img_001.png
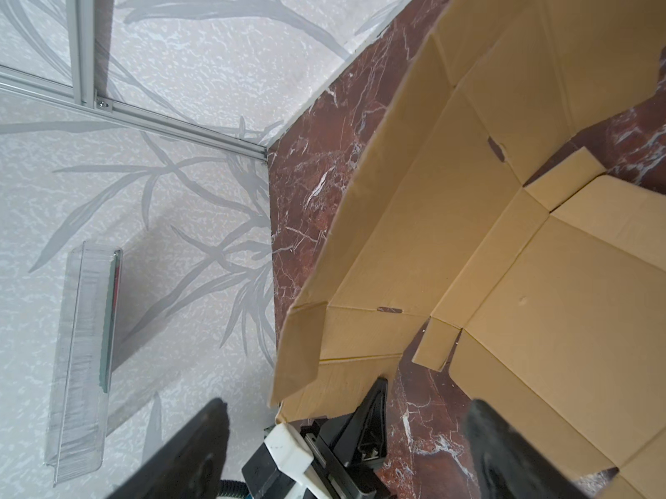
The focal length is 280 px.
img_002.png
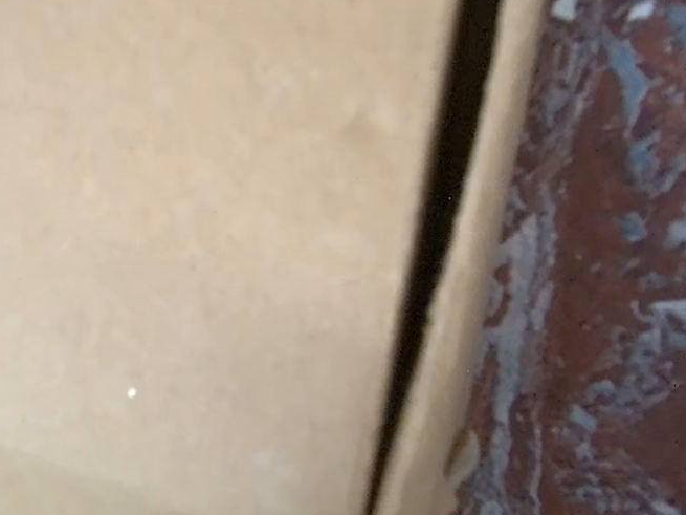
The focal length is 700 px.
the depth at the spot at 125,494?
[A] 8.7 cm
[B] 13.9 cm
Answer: A
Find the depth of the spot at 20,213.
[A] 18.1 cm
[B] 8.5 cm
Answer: B
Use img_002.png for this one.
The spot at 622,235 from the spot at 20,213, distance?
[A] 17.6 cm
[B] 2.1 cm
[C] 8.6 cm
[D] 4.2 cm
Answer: C
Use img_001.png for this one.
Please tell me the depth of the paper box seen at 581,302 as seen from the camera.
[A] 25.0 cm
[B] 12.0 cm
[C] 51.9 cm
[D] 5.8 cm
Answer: A
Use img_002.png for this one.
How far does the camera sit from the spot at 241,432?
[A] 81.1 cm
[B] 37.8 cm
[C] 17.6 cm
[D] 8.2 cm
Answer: D
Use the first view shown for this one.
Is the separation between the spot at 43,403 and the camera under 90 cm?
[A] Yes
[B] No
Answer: A
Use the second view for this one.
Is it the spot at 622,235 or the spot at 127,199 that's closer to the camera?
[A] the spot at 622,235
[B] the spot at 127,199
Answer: B
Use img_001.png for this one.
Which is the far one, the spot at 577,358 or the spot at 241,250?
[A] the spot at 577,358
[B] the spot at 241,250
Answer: B
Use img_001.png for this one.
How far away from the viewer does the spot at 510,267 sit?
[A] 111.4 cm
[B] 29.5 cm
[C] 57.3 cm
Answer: B
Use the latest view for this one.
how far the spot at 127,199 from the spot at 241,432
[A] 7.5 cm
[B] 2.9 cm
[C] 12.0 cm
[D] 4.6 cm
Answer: B
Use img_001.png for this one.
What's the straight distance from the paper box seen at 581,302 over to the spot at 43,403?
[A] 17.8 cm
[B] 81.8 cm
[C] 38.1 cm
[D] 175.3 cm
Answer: B
